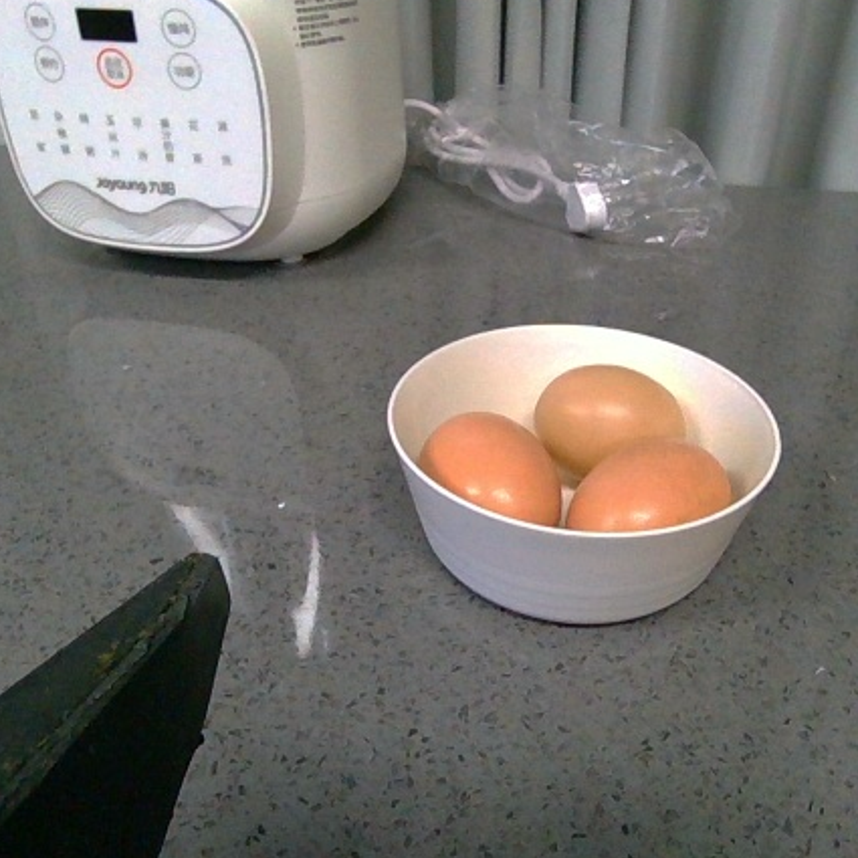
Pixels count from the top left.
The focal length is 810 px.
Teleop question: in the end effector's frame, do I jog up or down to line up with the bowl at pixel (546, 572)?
Down.
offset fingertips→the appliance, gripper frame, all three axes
Left by 5.5 in; up by 0.8 in; forward by 13.0 in.
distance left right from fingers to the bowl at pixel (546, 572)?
Right by 0.4 in.
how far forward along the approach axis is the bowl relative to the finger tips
About 3.5 in.
